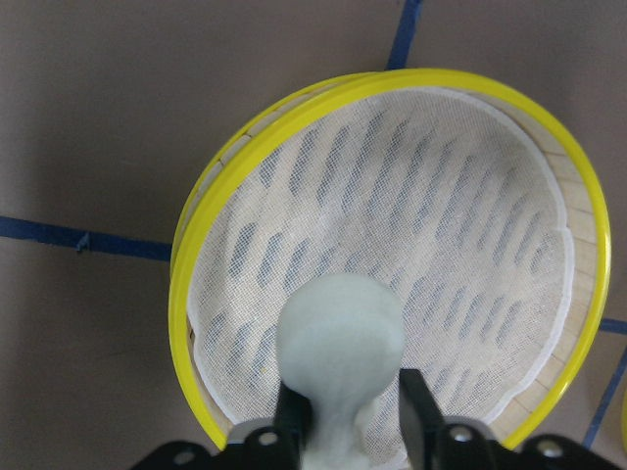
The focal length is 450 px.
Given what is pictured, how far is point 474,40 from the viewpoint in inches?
9.78

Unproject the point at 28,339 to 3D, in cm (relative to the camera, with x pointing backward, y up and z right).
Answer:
(-23.8, -5.4, -15.1)

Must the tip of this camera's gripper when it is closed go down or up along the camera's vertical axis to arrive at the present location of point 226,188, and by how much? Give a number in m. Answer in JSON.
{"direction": "up", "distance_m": 0.076}

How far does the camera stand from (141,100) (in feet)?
0.719

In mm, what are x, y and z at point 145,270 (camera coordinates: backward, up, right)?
(-242, -18, -91)

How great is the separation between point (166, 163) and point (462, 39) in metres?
0.171

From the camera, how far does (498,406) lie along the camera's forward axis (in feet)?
0.884

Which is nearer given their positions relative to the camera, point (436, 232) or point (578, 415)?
point (436, 232)

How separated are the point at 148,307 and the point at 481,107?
7.88 inches

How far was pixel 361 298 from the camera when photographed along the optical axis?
0.140m

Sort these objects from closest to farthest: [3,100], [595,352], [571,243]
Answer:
[3,100] → [571,243] → [595,352]

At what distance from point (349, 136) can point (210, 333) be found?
4.57 inches

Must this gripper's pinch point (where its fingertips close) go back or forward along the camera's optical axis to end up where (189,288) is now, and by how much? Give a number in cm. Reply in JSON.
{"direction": "forward", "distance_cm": 3.8}

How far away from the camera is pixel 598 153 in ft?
0.940

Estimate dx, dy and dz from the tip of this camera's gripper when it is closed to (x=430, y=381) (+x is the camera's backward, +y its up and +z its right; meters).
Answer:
(-0.108, -0.028, 0.055)

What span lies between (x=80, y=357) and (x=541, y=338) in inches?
10.23

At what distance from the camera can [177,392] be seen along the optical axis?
10.44 inches

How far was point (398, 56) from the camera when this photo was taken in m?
0.241

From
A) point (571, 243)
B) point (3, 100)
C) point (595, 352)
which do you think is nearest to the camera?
point (3, 100)

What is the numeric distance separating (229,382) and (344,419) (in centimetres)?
10.4

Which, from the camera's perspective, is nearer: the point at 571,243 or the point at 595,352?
the point at 571,243

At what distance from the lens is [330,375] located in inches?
5.35

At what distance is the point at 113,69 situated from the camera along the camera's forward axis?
0.699 ft

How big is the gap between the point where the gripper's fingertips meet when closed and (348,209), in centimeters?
9.9

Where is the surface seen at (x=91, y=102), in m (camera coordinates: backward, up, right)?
(-0.215, 0.064, -0.106)

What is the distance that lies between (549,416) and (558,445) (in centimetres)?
27.5

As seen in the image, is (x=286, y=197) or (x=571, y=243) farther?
(x=571, y=243)
